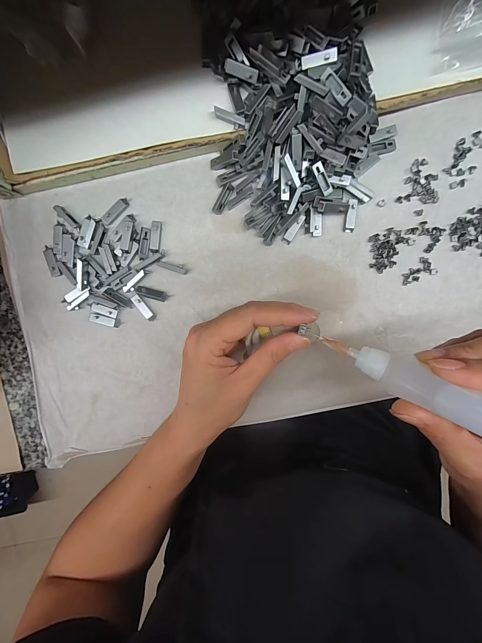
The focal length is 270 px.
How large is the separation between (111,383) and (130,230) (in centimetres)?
13.2

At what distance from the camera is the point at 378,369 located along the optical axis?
145mm

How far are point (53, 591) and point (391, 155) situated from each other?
0.435 meters

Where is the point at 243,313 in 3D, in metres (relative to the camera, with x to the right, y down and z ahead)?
(0.002, -0.005, 0.163)

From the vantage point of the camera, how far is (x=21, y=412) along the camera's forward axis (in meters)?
0.240

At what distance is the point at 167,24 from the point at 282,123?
0.616 feet

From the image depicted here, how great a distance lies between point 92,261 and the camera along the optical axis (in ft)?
0.737

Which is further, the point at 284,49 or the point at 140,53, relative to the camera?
the point at 140,53

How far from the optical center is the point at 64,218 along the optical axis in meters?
0.224

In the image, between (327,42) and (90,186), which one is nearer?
(327,42)

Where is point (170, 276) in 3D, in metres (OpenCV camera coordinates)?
(-0.059, -0.038, 0.229)

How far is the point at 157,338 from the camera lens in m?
0.233

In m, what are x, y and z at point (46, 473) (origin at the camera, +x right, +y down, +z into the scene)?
(-0.747, 0.584, 1.044)

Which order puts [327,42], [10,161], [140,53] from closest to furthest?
[327,42], [10,161], [140,53]

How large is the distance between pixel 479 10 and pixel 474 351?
0.718ft

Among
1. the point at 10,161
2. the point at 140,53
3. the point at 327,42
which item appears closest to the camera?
the point at 327,42

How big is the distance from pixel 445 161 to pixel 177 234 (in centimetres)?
22.0

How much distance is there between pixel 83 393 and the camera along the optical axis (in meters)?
0.242

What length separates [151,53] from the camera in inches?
10.27

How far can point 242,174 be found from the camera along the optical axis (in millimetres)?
216

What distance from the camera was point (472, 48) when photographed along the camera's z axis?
17.9cm

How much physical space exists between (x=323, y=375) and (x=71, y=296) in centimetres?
22.4
